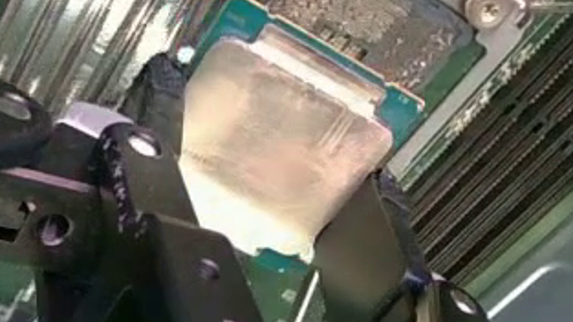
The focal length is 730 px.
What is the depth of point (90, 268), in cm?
10.7
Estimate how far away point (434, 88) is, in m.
0.19
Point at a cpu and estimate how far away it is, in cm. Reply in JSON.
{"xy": [279, 127], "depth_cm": 14.3}
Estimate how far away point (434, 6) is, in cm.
17.6
